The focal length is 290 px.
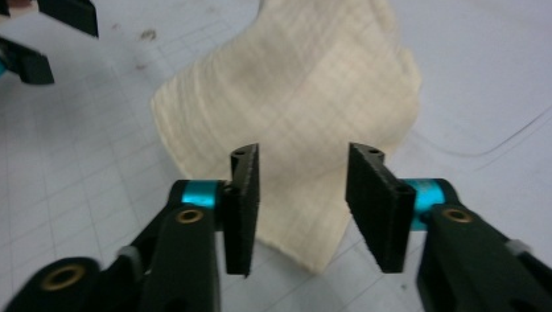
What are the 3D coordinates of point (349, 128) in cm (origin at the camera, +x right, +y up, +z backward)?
(4.3, 1.6, -16.8)

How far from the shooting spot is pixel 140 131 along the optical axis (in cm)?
21.3

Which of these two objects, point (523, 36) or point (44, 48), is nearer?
point (523, 36)

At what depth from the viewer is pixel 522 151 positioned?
16.7cm

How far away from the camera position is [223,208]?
0.246 feet

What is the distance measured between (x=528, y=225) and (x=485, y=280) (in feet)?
0.424

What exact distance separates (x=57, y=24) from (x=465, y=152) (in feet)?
1.420

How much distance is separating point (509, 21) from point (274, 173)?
0.798 feet

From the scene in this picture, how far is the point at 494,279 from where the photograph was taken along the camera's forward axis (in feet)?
0.165

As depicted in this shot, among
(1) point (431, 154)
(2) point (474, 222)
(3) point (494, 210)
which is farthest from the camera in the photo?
(1) point (431, 154)

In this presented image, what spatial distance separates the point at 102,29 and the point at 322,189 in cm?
30.9

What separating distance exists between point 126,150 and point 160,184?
4.5cm

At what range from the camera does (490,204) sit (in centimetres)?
15.1

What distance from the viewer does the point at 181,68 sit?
254 mm

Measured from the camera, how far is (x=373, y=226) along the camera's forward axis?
8.4 centimetres

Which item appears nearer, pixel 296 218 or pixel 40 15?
pixel 296 218

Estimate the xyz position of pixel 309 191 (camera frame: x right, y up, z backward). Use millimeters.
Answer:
(19, -20, -167)

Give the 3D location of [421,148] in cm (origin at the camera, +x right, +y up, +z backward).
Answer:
(9.0, 0.4, -17.6)

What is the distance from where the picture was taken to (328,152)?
16.6cm

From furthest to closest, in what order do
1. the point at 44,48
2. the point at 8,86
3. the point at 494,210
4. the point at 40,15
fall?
the point at 40,15
the point at 44,48
the point at 8,86
the point at 494,210

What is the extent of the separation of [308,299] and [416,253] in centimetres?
5.6

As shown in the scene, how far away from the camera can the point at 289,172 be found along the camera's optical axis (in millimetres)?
166
